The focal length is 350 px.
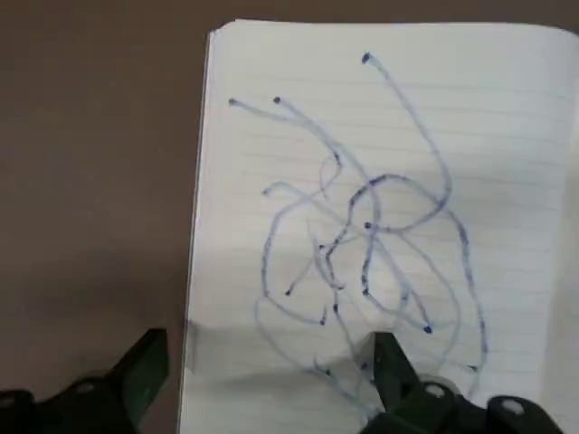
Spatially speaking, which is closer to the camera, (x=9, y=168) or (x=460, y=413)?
(x=460, y=413)

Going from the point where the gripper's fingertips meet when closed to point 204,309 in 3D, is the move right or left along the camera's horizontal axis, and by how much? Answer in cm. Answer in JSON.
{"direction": "left", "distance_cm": 3.0}

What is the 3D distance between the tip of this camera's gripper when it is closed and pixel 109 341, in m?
0.077

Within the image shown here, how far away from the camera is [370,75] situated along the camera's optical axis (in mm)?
136

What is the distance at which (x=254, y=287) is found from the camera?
0.486 ft

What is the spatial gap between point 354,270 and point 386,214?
2.6cm

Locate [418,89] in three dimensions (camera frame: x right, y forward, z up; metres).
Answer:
(0.049, 0.133, 0.051)

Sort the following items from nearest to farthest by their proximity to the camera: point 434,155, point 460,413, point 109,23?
point 460,413
point 434,155
point 109,23

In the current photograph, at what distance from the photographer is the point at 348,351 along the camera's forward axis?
0.471 feet

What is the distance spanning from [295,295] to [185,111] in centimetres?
9.2

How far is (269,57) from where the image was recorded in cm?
14.2

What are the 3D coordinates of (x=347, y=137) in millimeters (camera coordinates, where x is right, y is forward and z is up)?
(22, 138, 33)

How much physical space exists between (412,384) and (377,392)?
0.145ft

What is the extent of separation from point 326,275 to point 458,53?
0.324 ft

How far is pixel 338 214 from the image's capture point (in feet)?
0.461

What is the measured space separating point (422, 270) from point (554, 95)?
80 millimetres

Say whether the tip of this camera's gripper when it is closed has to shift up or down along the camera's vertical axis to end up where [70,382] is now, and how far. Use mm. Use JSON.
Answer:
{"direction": "down", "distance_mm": 26}

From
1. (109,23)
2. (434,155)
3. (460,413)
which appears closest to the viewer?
(460,413)

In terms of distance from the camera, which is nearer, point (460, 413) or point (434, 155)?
point (460, 413)

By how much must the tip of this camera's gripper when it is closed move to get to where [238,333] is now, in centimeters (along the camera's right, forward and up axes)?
(-1.4, -0.6, 0.3)

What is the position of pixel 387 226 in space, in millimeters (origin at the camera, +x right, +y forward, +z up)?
(38, 138, -2)

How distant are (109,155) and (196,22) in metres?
0.070

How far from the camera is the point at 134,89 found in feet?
0.506

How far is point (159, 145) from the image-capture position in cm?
15.4

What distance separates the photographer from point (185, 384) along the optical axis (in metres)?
0.156

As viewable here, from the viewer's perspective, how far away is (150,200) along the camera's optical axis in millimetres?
156

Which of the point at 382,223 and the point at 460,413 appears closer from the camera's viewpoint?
the point at 460,413
